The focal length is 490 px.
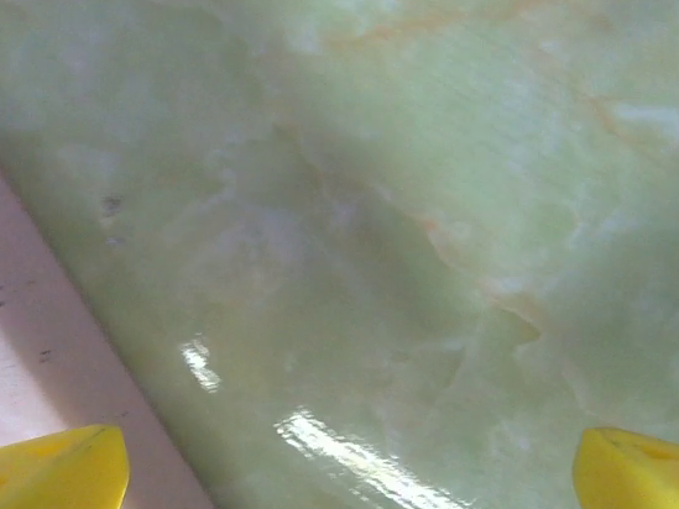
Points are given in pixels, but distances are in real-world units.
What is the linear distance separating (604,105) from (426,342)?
0.246ft

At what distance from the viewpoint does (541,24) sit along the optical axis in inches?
4.71

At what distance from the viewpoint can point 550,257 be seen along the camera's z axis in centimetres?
12.5

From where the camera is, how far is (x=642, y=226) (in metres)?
0.123

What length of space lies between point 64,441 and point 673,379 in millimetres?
142

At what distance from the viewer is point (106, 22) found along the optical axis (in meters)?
0.128

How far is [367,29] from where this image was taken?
0.123m

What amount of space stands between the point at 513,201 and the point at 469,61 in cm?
3.7

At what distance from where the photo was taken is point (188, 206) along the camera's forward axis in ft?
0.433

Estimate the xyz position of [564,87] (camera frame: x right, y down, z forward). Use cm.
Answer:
(5.6, -4.2, 12.1)

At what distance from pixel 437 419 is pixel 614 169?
0.080 meters

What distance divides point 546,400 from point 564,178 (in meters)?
0.059

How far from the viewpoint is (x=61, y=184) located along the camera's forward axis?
0.440 feet

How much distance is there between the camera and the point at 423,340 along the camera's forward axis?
0.428ft

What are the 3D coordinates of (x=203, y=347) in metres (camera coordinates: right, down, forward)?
(-0.038, 0.026, 0.136)

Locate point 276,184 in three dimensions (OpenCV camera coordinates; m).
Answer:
(-0.017, -0.018, 0.129)

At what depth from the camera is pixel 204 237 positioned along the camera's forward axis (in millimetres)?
133

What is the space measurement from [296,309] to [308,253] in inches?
0.62
